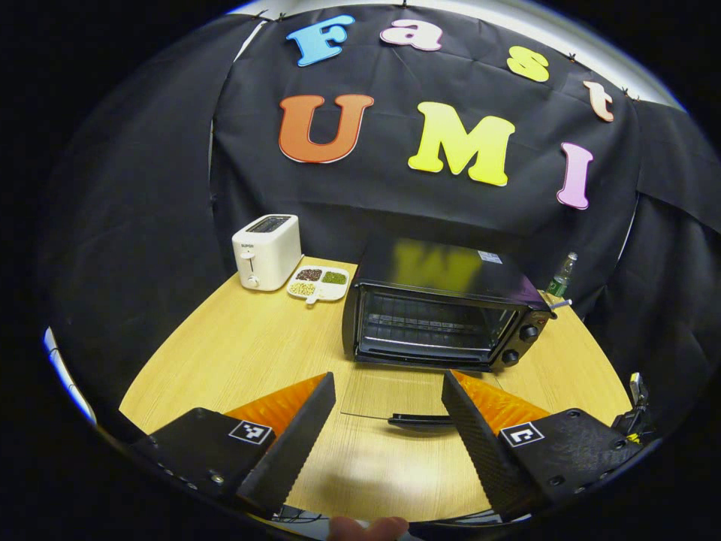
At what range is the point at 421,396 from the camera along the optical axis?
332mm

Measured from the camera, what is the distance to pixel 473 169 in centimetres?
64.0

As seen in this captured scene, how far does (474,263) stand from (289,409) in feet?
1.278

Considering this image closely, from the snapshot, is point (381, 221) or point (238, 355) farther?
point (381, 221)

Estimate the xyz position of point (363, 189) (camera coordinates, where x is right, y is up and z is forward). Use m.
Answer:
(0.004, 0.286, 0.714)

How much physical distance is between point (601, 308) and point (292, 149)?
4.732 feet

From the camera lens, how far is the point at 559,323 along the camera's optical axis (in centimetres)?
47.6

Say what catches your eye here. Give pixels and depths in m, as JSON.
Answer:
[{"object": "plastic bottle", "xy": [559, 276], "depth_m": 0.513}, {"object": "black electric oven", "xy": [443, 312], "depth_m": 0.453}, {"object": "white toaster", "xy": [266, 251], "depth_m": 0.511}]

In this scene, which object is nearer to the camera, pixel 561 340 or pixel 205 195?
pixel 561 340

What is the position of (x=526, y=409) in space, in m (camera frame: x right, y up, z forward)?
(0.075, -0.076, 0.075)

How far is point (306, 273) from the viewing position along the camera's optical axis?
63.3cm

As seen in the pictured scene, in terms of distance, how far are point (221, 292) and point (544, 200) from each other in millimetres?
1041

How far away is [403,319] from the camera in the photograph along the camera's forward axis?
0.434 m

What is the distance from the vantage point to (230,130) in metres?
0.596

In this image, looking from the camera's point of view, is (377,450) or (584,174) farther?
(584,174)

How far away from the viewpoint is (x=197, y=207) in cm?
64.8

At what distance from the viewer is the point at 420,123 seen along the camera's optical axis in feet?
1.978

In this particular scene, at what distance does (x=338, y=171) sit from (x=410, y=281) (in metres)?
0.545
